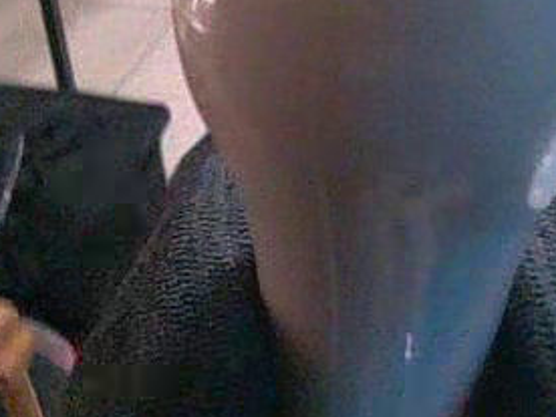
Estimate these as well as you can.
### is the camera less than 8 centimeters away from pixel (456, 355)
Yes.

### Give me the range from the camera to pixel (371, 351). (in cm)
6.2

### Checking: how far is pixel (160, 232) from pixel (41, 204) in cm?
79.7

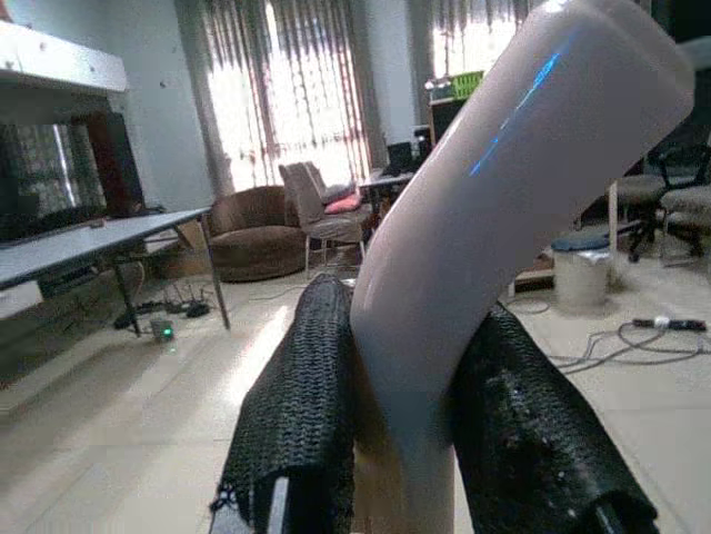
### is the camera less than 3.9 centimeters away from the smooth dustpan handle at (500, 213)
No.

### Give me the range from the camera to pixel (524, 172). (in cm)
6.5

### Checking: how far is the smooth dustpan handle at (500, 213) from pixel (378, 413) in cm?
3.9

